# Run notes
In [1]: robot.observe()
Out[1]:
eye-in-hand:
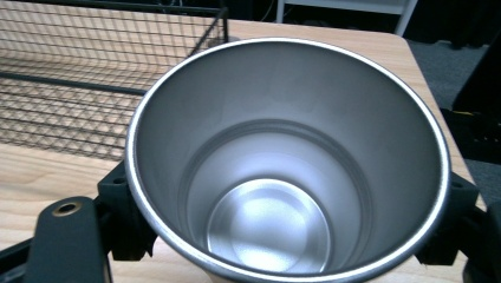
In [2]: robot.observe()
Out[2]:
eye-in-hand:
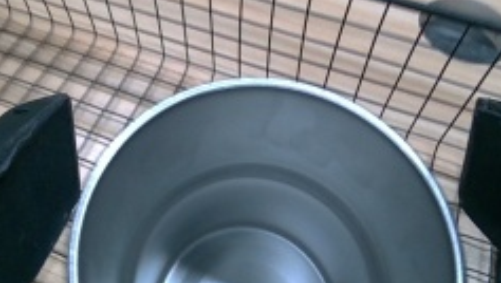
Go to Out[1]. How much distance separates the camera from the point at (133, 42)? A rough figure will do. 349 mm.
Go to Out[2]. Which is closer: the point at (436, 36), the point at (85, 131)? The point at (85, 131).
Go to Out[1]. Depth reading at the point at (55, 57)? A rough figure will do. 329 mm.
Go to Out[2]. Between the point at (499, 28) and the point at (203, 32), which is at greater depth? The point at (203, 32).
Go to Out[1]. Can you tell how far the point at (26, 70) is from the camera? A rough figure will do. 306 mm.
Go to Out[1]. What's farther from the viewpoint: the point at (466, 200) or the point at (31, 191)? The point at (31, 191).
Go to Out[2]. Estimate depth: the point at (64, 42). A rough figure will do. 229 mm.
